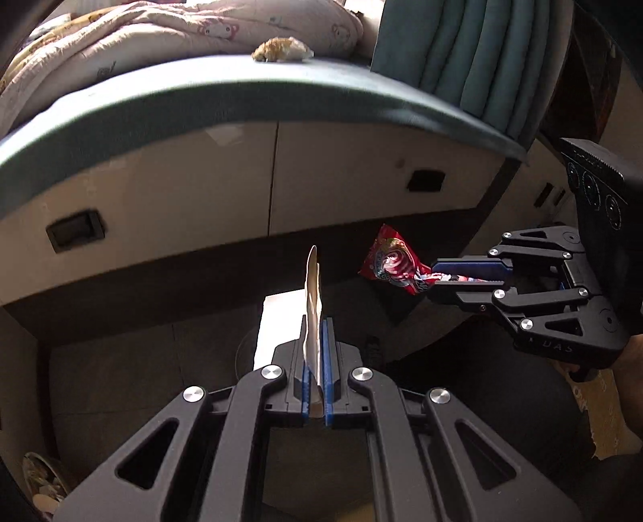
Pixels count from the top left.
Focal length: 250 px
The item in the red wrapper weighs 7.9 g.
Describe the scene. Two black grippers are in front of a bed with pale drawers built into its base. The one at the bottom holds a pale, papery item, while the one on the right holds a shiny red wrapper. Rumpled bedding and a small brownish and white object are on top of the bed.
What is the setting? A bedroom, beside a bed.
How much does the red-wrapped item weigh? The red-wrapped item weighs 7.9 g.
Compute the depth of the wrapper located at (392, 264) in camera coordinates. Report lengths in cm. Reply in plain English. Along the camera's viewing axis, the wrapper located at (392, 264) is 17.0 centimetres out.
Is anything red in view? Yes, there is a shiny red wrapper.
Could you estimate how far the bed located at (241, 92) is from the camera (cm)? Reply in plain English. Relative to the camera, the bed located at (241, 92) sits at a depth of 13.5 centimetres.
